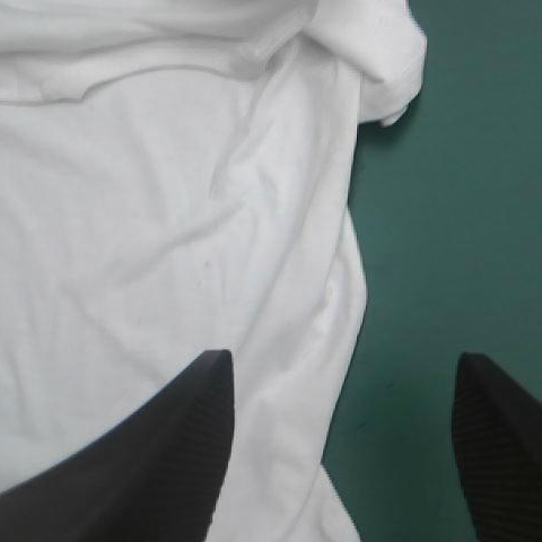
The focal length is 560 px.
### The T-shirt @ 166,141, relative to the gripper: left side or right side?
left

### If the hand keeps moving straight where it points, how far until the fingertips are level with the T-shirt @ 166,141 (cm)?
31

